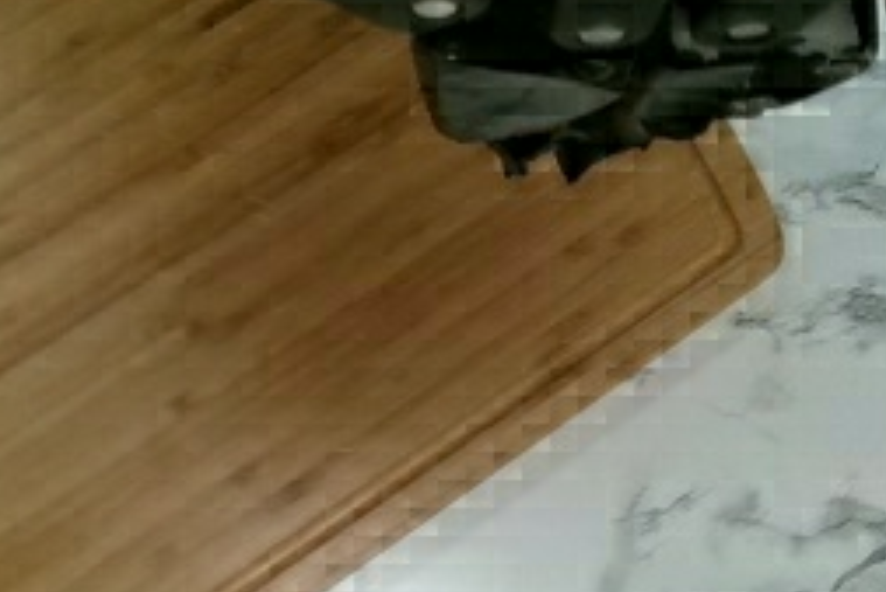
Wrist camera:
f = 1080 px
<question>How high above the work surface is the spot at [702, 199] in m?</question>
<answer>0.017 m</answer>
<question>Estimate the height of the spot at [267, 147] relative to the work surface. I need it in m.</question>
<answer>0.016 m</answer>
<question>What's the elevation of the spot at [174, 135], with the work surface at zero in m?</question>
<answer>0.015 m</answer>
